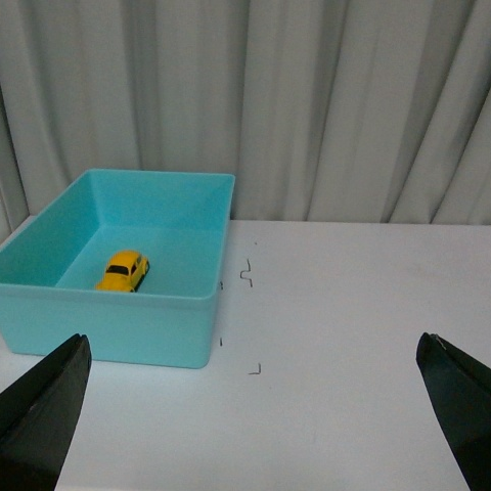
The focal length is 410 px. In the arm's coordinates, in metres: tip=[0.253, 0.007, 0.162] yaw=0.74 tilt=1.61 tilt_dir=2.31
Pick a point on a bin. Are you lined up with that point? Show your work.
Bin: pixel (190, 326)
Spot straight below the gripper: below the image
Error right in the image: about -0.024 m
Error up in the image: about 0.221 m
Image right, in the arm's axes = (cos(yaw), sin(yaw)) = (cos(0.74), sin(0.74)) = (0.738, 0.674)
Image up, in the arm's axes = (-sin(yaw), cos(yaw)) = (-0.674, 0.738)
Move = error right * image right + error up * image up = -0.024 * (0.738, 0.674) + 0.221 * (-0.674, 0.738) = (-0.167, 0.147) m
Goal = tip + move = (0.253, 0.007) + (-0.167, 0.147) = (0.086, 0.154) m
Length of the move = sqrt((-0.167)^2 + 0.147^2) = 0.222 m
Lined up (within 0.02 m)? 0.222 >= 0.02, so no
